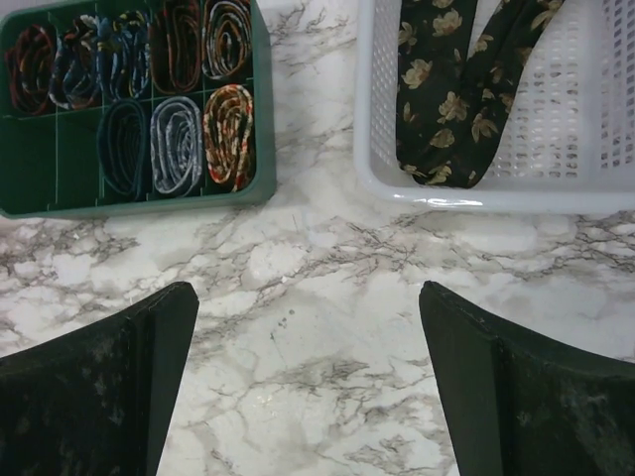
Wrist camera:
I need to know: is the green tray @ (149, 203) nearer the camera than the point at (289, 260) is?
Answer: Yes
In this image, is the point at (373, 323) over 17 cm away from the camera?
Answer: Yes
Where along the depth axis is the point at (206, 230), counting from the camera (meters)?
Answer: Roughly 0.462 m from the viewpoint.
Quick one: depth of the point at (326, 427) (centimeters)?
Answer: It's 42.1 cm away.
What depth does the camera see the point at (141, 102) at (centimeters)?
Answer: That's 40.4 cm.
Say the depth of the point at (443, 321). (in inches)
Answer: Its depth is about 4.7 in.
